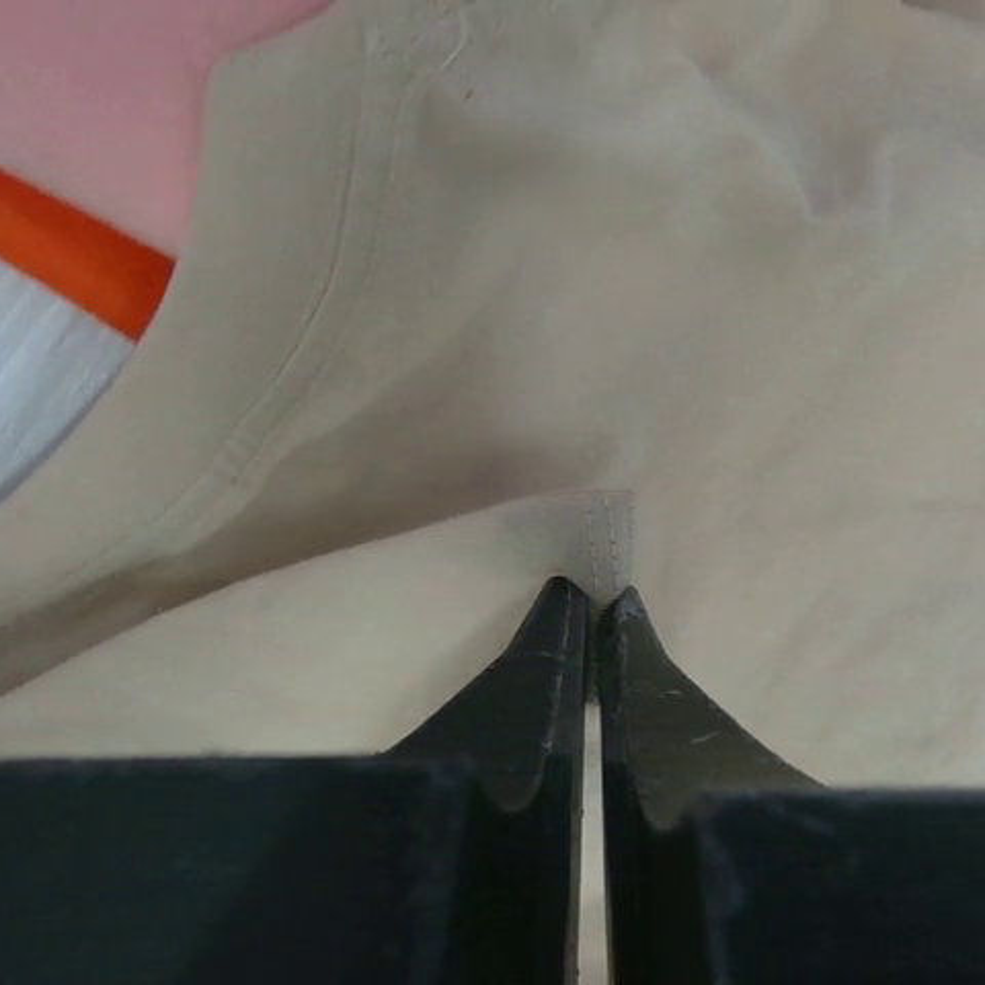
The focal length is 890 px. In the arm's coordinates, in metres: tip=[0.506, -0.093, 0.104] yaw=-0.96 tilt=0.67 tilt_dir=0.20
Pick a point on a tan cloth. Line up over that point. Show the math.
Tan cloth: at (832, 271)
Where the gripper would land: (495, 492)
Gap right in the image: about 0.087 m
Gap up in the image: about 0.053 m
Image right, in the arm's axes = (cos(yaw), sin(yaw)) = (cos(-0.96), sin(-0.96)) = (0.574, -0.819)
Image up, in the arm's axes = (-sin(yaw), cos(yaw)) = (0.819, 0.574)
Move = gap right * image right + gap up * image up = 0.087 * (0.574, -0.819) + 0.053 * (0.819, 0.574) = (0.093, -0.041) m
Target = tip + move = (0.506, -0.093) + (0.093, -0.041) = (0.599, -0.134) m
Length of the move = sqrt(0.093^2 + (-0.041)^2) = 0.102 m
Lined up to begin with (within 0.02 m)? 0.102 >= 0.02, so no
